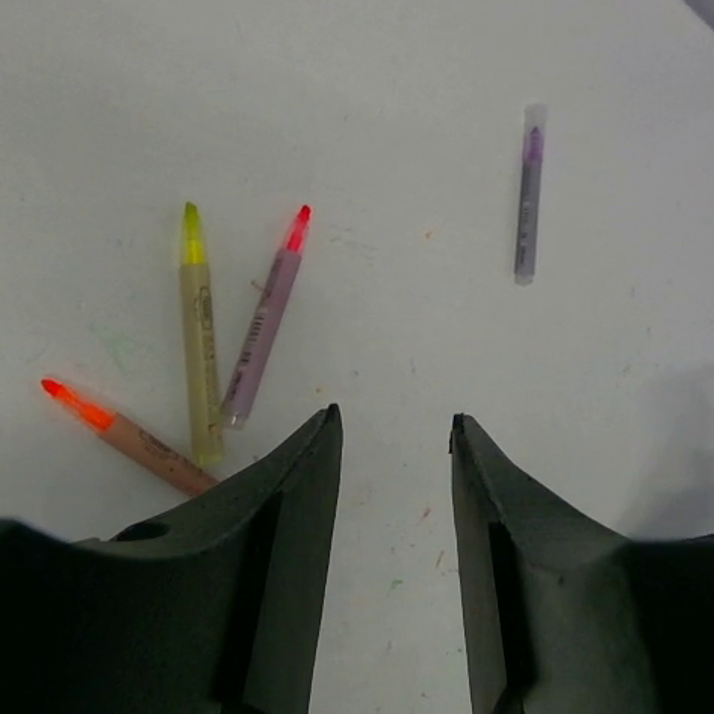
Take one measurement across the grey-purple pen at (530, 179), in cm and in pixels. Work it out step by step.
True size: about 12.6 cm
Edges: (524, 284), (536, 102)
Size in pixels = sqrt((536 - 524)^2 + (284 - 102)^2) = 182 px
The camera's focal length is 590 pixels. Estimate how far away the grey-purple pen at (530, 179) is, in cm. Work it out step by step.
Distance = focal length * true size / size in pixels = 590 * 12.6 / 182 = 40.8 cm
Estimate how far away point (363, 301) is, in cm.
29.8
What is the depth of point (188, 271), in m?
0.236
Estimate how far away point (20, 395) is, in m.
0.202
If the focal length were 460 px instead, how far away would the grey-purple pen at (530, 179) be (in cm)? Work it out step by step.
Distance = focal length * true size / size in pixels = 460 * 12.6 / 182 = 31.8 cm
